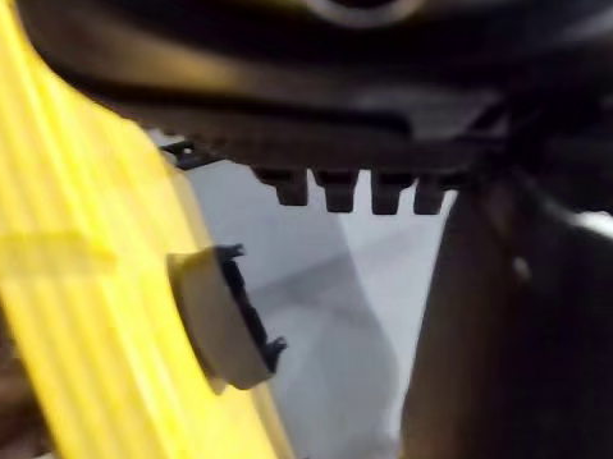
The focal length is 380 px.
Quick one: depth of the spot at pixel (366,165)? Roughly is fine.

6cm

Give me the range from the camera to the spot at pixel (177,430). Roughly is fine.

23cm

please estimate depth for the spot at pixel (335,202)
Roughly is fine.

12cm

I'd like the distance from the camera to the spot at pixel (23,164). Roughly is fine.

23cm

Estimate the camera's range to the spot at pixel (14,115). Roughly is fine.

23cm

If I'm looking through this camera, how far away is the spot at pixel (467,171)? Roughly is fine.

6cm

